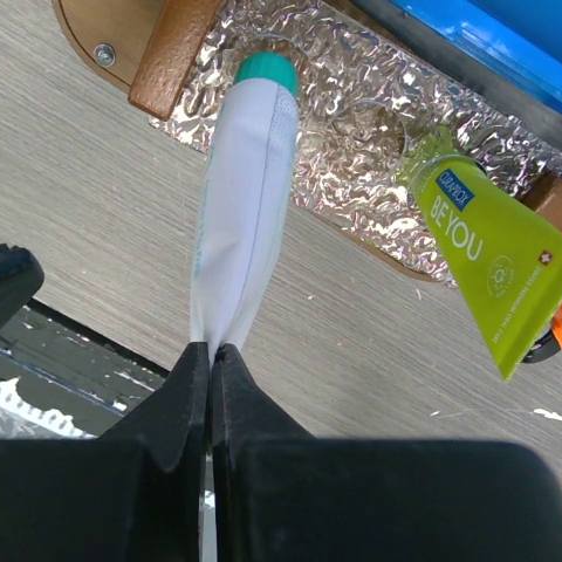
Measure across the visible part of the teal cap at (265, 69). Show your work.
Real size ~ 2.2 cm
Edges: (241, 64), (295, 76)
Size in pixels = sqrt((295 - 241)**2 + (76 - 64)**2) = 55 px
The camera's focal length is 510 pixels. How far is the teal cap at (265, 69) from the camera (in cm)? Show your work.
Depth = focal length * real size / size in pixels = 510 * 2.2 / 55 = 20.4 cm
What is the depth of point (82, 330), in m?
0.417
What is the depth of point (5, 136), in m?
0.330
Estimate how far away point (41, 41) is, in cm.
29.5
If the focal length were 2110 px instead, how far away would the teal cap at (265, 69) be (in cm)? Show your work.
Depth = focal length * real size / size in pixels = 2110 * 2.2 / 55 = 84.4 cm
